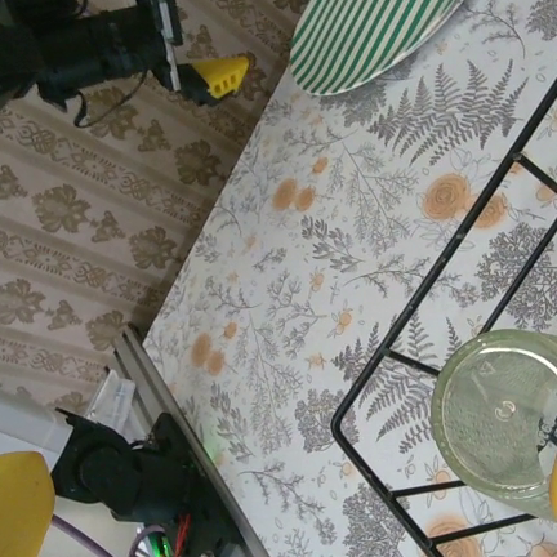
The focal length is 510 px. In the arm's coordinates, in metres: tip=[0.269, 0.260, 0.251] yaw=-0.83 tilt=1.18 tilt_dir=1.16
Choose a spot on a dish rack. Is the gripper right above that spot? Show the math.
Dish rack: pixel (516, 155)
Where the gripper would land: (536, 516)
Offset right in the picture ≈ 0.026 m (measured in the arm's xy plane; from this camera angle, the point appears left of the landing spot)
Offset up in the picture ≈ 0.148 m
Picture right, in the arm's axes = (cos(yaw), sin(yaw)) = (cos(-0.83), sin(-0.83)) = (0.675, -0.738)
Picture up, in the arm's axes = (-sin(yaw), cos(yaw)) = (0.738, 0.675)
Move = offset right * picture right + offset up * picture up = 0.026 * (0.675, -0.738) + 0.148 * (0.738, 0.675) = (0.127, 0.081) m
Goal = tip + move = (0.269, 0.260) + (0.127, 0.081) = (0.396, 0.341) m
Distance to move = sqrt(0.127^2 + 0.081^2) = 0.151 m
Lined up (within 0.02 m)? 0.151 >= 0.02, so no
